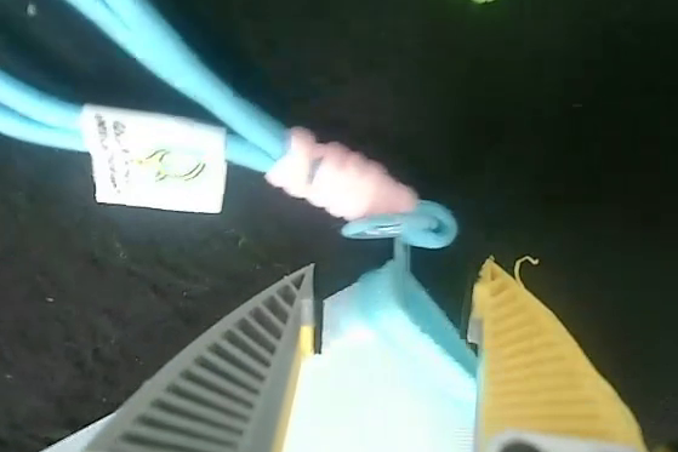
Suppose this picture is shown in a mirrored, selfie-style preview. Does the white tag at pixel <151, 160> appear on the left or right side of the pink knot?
right
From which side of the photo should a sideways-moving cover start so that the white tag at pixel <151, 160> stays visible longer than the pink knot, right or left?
right
